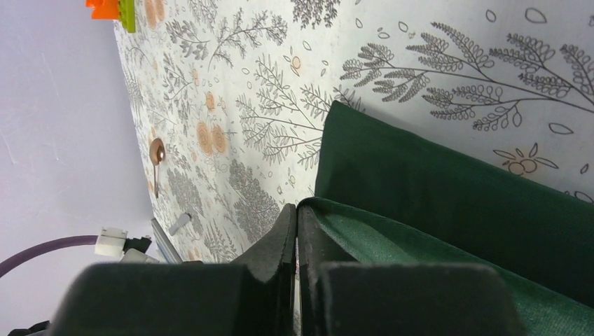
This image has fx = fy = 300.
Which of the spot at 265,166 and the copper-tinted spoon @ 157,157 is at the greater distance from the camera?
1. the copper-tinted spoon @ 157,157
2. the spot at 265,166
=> 1.
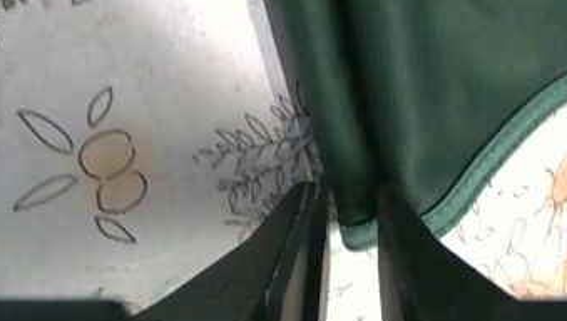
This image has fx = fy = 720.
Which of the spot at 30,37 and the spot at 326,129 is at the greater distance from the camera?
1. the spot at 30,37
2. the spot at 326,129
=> 2.
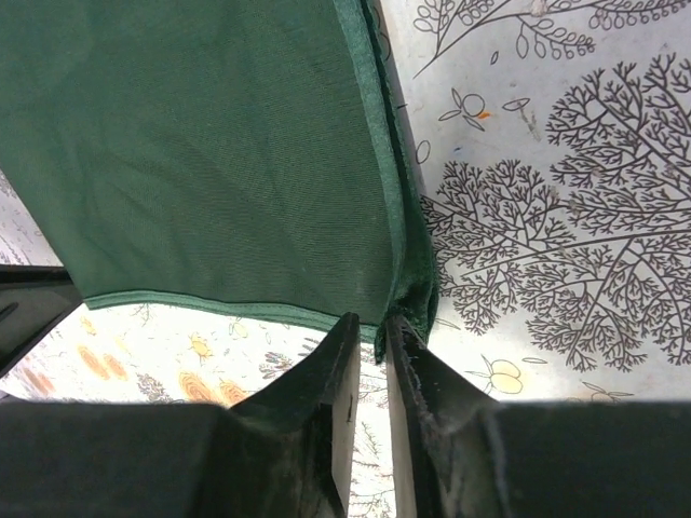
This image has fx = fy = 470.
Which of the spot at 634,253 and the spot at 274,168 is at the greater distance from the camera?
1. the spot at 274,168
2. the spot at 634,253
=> 1.
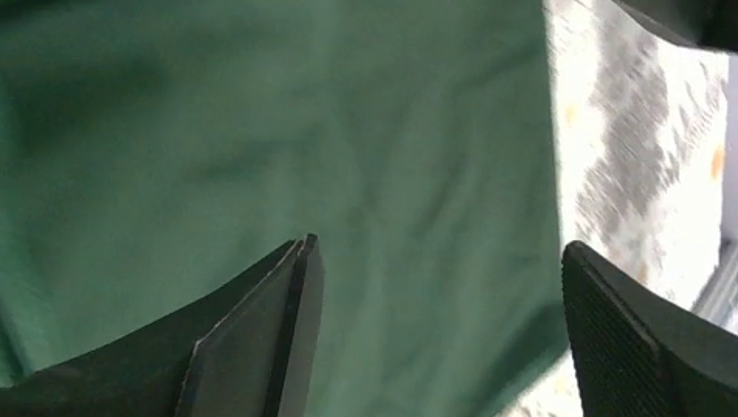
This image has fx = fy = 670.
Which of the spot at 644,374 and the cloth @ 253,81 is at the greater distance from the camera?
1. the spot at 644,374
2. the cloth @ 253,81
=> 2.
